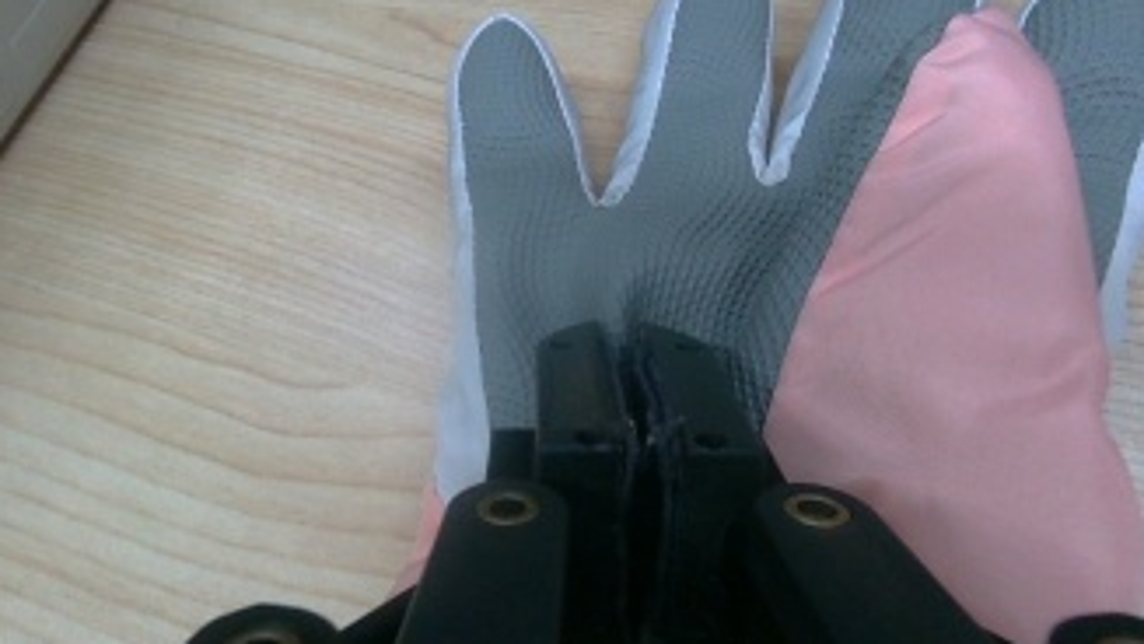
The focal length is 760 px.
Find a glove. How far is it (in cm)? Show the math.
Location: (879, 243)
Edges: (458, 254), (1121, 300)
Size in pixels = √((1121 - 458)² + (300 - 254)²) = 665 px
Actual size ≈ 9.8 cm
Distance = focal length × actual size / size in pixels = 760 × 9.8 / 665 = 11.2 cm
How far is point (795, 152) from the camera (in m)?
0.136
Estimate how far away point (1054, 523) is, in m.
0.094
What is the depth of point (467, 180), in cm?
13.6
